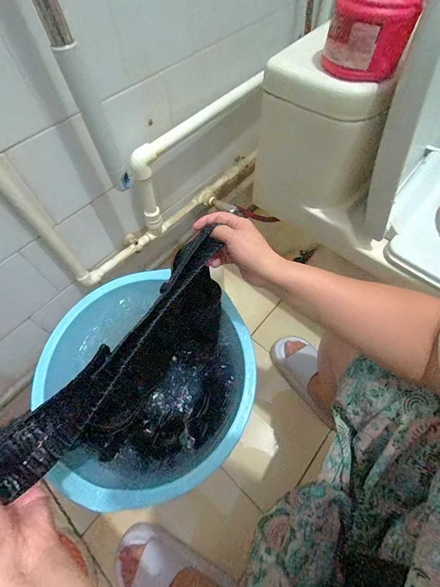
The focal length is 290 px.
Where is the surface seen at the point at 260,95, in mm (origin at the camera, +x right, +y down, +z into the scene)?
(68, -331, 455)

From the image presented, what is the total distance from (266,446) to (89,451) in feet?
1.571

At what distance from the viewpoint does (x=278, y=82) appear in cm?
41.7

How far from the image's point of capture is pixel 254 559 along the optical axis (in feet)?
1.260

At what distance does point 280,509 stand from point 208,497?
338 millimetres

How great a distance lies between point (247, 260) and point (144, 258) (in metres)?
0.584

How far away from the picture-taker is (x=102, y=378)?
0.462m

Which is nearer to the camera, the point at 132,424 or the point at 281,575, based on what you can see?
the point at 281,575

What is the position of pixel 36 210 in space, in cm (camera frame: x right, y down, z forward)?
(-29.3, -13.2, 44.8)

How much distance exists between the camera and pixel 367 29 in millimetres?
311

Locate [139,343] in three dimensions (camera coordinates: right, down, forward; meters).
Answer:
(-0.135, 0.082, 0.493)

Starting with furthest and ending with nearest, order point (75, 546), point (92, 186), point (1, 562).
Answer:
point (75, 546) → point (92, 186) → point (1, 562)

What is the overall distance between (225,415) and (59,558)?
0.291m

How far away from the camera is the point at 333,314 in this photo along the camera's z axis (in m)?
0.357

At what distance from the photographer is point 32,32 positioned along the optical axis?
0.324 metres

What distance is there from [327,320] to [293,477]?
54.2 cm

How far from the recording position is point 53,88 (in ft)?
1.230

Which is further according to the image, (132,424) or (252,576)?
(132,424)

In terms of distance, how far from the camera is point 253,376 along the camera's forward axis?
476 mm

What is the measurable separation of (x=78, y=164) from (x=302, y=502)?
2.039 ft

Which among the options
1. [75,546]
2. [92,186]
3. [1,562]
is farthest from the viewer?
[75,546]

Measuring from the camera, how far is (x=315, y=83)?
0.386m

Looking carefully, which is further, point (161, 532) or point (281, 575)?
point (161, 532)
